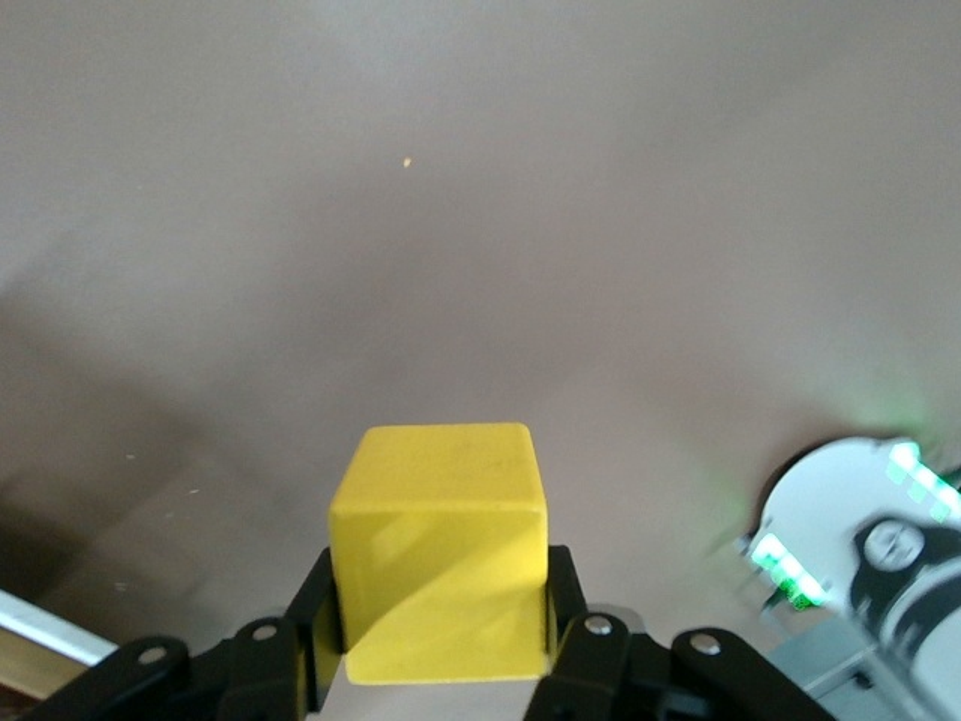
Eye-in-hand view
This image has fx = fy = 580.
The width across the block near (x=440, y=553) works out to 49 mm.
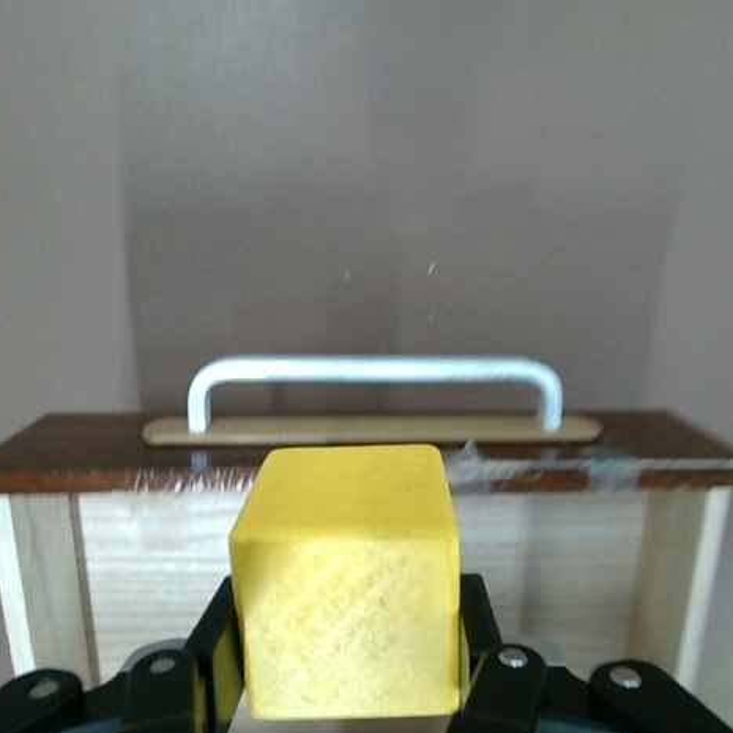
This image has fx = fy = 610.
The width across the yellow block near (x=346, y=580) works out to 49 mm.
